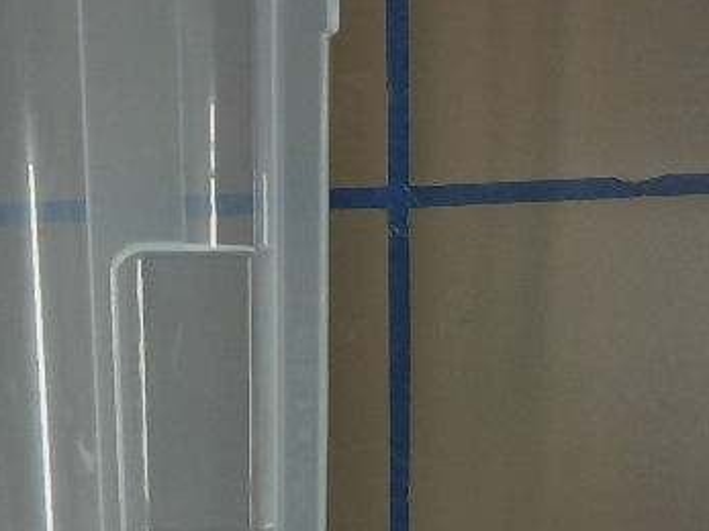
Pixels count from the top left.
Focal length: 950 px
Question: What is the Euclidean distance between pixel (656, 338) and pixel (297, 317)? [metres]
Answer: Around 0.282 metres.

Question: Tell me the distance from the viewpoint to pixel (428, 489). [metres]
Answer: 0.471 metres or so.

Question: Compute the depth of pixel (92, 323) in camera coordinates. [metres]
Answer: Its depth is about 0.426 metres.

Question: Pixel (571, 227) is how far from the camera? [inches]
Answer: Somewhere near 17.9 inches.

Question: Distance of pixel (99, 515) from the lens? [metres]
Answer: Looks like 0.445 metres.

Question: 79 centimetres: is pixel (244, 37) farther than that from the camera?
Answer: no

